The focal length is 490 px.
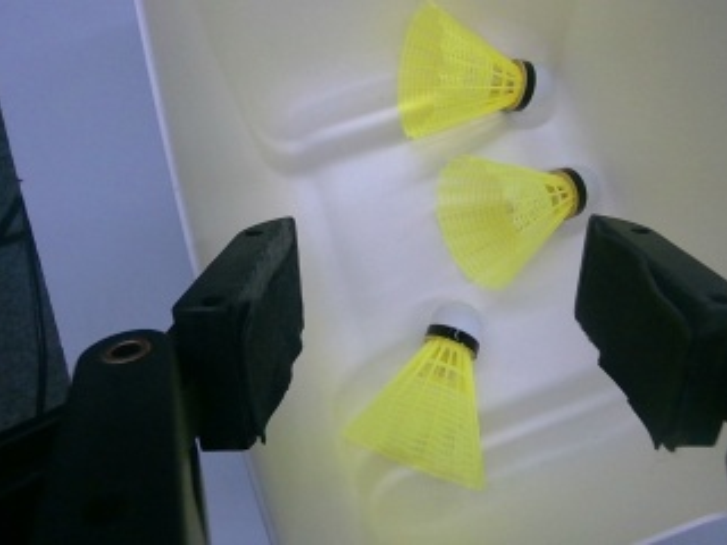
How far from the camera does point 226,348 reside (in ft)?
0.250

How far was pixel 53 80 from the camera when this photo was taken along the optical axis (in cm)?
30.1

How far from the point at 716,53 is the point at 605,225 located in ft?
0.394

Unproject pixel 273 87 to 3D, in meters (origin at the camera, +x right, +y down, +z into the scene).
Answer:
(-0.046, -0.096, 0.261)

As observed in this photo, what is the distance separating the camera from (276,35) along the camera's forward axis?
9.21 inches

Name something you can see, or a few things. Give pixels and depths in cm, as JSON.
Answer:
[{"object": "top shuttlecock", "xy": [460, 71], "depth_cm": 23.0}]

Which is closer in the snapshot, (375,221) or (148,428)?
(148,428)

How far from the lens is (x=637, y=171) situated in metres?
0.228

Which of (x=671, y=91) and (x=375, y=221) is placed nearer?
(x=671, y=91)

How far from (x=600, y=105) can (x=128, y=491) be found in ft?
0.852

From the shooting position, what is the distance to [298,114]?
0.910ft

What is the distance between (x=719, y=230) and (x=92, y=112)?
327 millimetres

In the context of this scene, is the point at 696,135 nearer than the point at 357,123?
Yes

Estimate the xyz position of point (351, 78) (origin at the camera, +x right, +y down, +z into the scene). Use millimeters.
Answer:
(-6, -108, 275)

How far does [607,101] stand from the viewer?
233mm

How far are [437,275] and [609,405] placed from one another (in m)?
0.111

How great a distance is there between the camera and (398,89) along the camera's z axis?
279 mm

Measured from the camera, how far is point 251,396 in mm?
80
